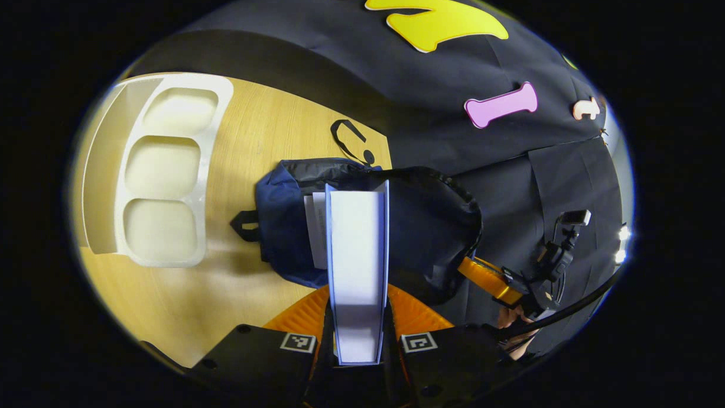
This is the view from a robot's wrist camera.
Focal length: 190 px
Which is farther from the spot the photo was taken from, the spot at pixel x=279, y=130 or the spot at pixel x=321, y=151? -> The spot at pixel x=321, y=151
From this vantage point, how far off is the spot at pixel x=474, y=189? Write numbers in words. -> Seven hundred thirty-three millimetres
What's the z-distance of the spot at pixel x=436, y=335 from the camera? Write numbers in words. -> Sixty-two millimetres
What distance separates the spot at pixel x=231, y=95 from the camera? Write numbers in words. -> One hundred thirty-nine millimetres
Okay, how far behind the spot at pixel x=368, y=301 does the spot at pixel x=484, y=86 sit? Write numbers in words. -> Two hundred twenty-six millimetres
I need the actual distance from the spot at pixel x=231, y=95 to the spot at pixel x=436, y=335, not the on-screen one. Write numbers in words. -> Two hundred eighty-seven millimetres
